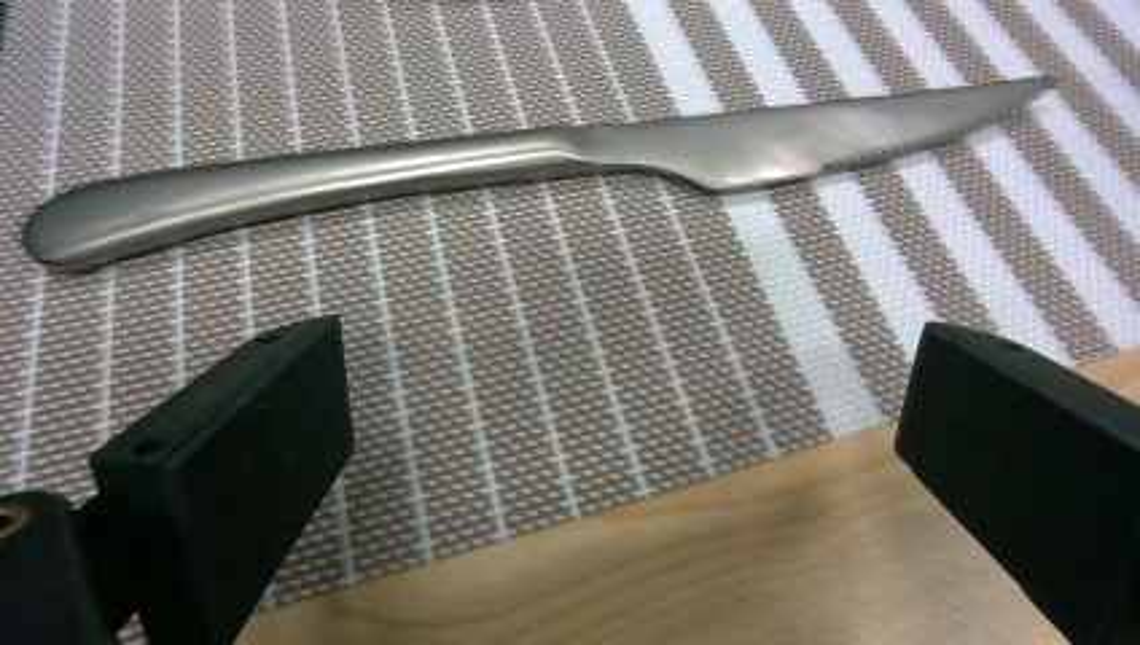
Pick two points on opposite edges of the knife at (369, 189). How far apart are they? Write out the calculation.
Actual size ≈ 21.9 cm
Opposite edges: (26, 231), (1000, 114)
Size in pixels = sqrt((1000 - 26)^2 + (231 - 114)^2) = 981 px
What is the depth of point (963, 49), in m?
0.158
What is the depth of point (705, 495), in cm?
10.5
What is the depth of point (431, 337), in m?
0.115
